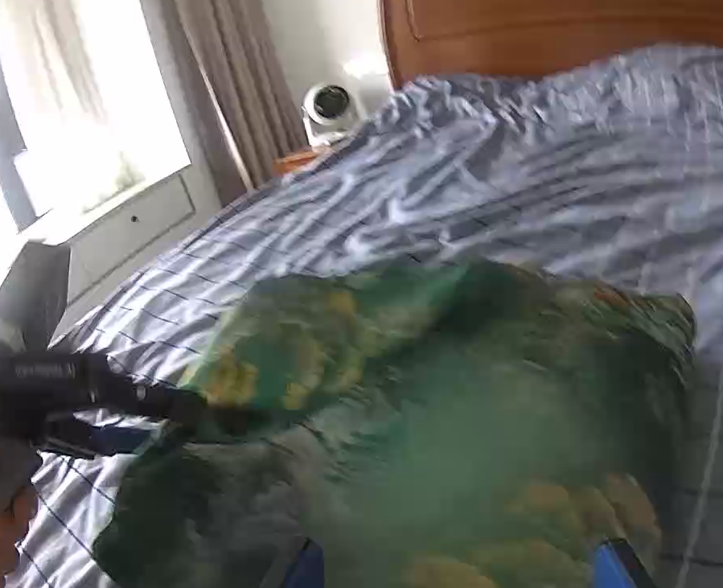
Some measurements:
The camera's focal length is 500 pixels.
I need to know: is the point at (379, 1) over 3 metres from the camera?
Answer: No.
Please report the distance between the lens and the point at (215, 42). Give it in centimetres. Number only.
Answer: 208
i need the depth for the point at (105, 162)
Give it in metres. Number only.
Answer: 2.50
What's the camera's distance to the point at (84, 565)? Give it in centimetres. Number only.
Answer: 34
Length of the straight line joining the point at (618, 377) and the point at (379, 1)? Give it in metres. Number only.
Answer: 2.03
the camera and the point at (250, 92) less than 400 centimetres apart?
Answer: Yes.
